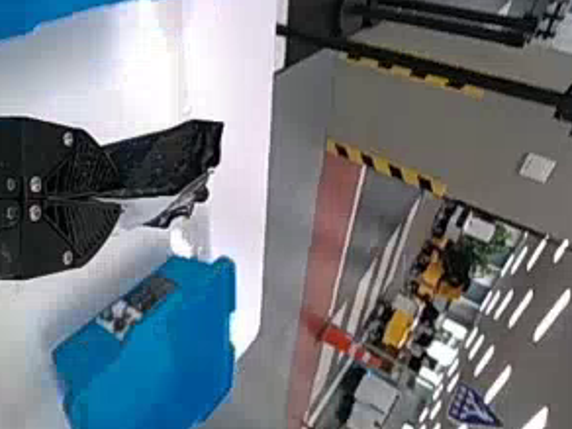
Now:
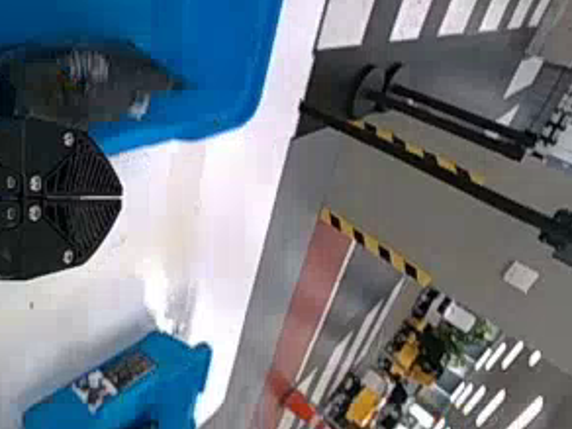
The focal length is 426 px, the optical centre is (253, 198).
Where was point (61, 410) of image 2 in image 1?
[89, 342]
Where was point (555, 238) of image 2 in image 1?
[571, 112]
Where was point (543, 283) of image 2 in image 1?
[560, 169]
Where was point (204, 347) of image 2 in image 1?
[225, 261]
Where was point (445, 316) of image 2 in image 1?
[464, 230]
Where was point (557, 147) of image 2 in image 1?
[557, 39]
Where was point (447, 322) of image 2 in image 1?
[467, 235]
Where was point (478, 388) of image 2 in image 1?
[506, 293]
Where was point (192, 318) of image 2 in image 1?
[209, 240]
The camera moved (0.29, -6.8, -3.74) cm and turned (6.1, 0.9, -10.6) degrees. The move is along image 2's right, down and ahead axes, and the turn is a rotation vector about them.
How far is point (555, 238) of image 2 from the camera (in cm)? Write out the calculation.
In image 1: (571, 112)
Lens distortion: small
With the camera's turn undone = (571, 112) rotated by (-6.1, -0.9, 10.6) degrees = (564, 217)
Disparity in y = 217 − 238 = -21 px
Pixels from centre = 217 − 198 = 19 px
Depth = (focal length × move down − pixels from centre × move ahead) / disparity = (426 × (-6.8) − 19 × (-3.74)) / (-21) = (-2896.8 − (-71.06)) / (-21) = -2825.74 / (-21) = 134.6 cm
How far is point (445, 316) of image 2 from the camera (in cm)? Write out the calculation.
In image 1: (464, 230)
Lens distortion: small
With the camera's turn undone = (464, 230) rotated by (-6.1, -0.9, 10.6) degrees = (446, 314)
Disparity in y = 314 − 316 = -2 px, too small to triangulate
Depth ≈ 907.3 cm
